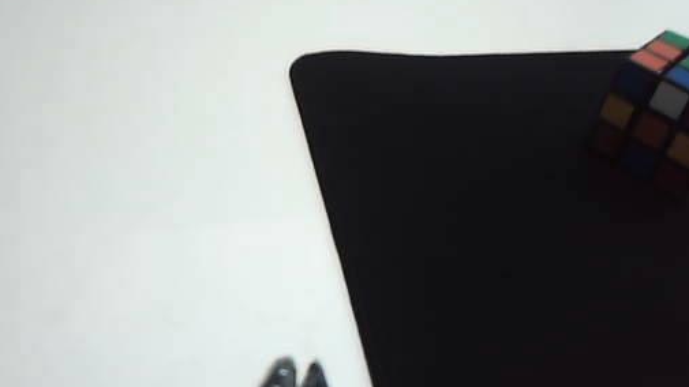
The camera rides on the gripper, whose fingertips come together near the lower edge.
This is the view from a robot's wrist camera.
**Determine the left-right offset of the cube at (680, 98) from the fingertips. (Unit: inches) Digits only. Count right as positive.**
6

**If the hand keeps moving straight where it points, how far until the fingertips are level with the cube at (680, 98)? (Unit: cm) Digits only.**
21

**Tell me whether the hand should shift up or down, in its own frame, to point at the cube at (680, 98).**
down

